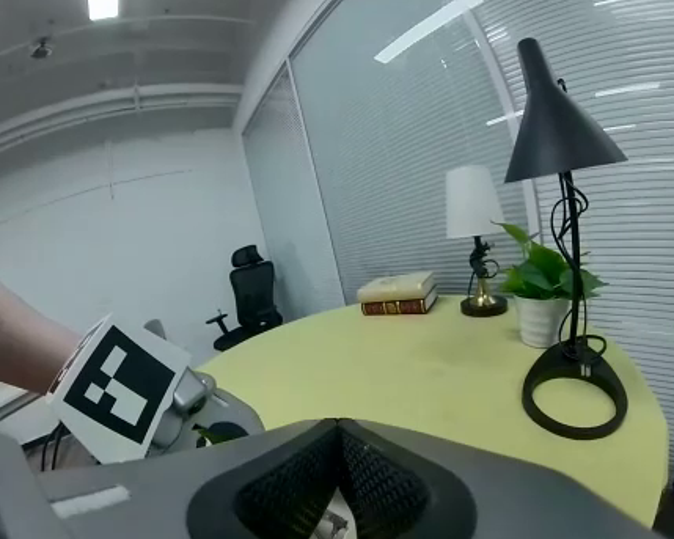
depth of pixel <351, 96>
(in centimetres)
~110.9 centimetres
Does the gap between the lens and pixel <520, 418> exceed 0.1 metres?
Yes
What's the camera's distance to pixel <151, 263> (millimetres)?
~1942 millimetres
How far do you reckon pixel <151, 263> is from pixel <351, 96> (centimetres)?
~216.8 centimetres
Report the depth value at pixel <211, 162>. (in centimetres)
~230.2 centimetres
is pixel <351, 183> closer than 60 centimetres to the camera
No
